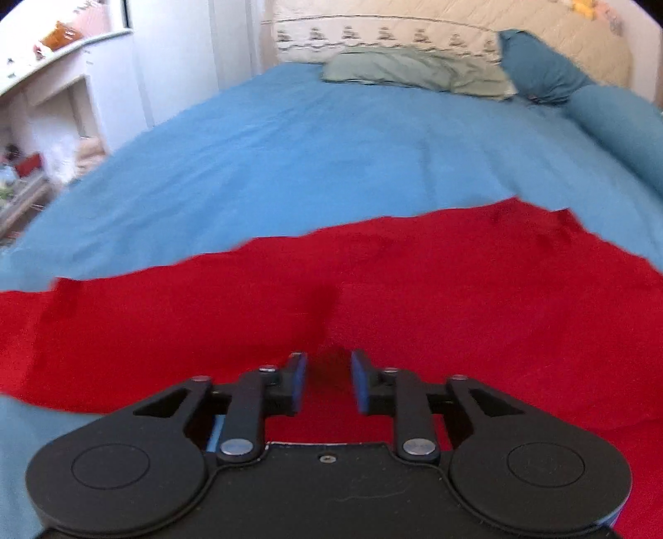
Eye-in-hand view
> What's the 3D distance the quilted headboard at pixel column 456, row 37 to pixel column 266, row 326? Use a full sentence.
The distance separating the quilted headboard at pixel column 456, row 37 and pixel column 266, row 326 is roughly 55.2 inches.
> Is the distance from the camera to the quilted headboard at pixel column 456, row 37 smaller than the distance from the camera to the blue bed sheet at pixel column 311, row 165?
nope
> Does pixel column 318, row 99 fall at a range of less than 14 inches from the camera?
nope
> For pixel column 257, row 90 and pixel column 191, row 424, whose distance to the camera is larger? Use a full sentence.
As for pixel column 257, row 90 and pixel column 191, row 424, the farther away is pixel column 257, row 90.
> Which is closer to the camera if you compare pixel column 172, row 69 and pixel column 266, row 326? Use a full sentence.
Comparing pixel column 172, row 69 with pixel column 266, row 326, the nearer to the camera is pixel column 266, row 326.
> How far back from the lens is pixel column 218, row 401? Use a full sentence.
Pixel column 218, row 401 has a depth from the camera of 3.5 inches.
